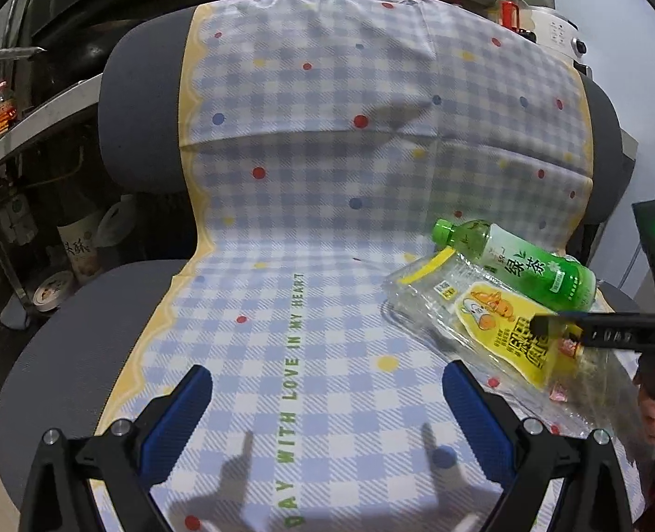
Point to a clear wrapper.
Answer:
(481, 318)

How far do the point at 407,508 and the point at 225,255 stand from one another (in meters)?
0.32

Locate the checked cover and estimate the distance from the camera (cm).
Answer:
(328, 183), 32.3 cm

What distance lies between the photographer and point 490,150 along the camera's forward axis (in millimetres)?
279

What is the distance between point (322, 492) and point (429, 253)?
0.31 m

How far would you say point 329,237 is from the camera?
35.8 centimetres

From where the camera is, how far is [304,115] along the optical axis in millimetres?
282

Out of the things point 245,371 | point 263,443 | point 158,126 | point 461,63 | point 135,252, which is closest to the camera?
point 263,443

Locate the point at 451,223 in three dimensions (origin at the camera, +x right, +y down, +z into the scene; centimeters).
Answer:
(14.9, -5.3, 32.0)

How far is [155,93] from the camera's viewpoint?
0.847 feet

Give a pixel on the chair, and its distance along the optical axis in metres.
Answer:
[141,128], 0.272 metres

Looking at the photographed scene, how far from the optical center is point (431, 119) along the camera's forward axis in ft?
0.89

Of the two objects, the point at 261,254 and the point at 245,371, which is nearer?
the point at 245,371

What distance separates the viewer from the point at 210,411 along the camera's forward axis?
15.7 cm

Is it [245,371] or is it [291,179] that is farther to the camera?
[291,179]

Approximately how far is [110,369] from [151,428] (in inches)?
6.82

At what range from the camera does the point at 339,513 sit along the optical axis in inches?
4.12

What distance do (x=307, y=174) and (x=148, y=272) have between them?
0.22 m

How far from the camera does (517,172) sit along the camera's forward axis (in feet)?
0.95

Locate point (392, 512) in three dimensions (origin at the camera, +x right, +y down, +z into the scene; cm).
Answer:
(3.4, 12.5, 10.3)
